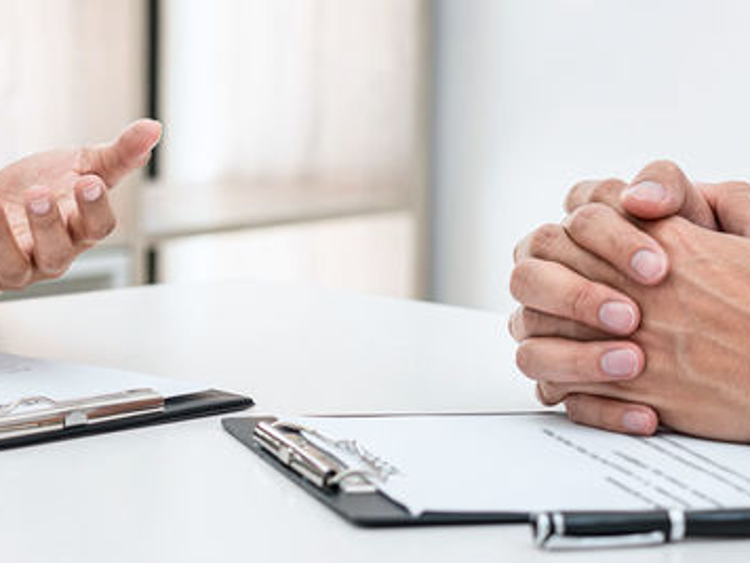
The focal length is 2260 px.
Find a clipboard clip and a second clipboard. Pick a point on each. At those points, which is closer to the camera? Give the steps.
Clipboard clip: pixel (51, 414), depth ~ 97.6 cm
Second clipboard: pixel (340, 479), depth ~ 87.6 cm
Comparison: 87.6 < 97.6
Closer: second clipboard
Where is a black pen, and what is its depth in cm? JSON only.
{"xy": [696, 523], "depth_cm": 82.2}
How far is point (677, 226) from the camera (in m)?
1.057
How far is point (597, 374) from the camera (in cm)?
100.8
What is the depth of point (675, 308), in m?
1.022
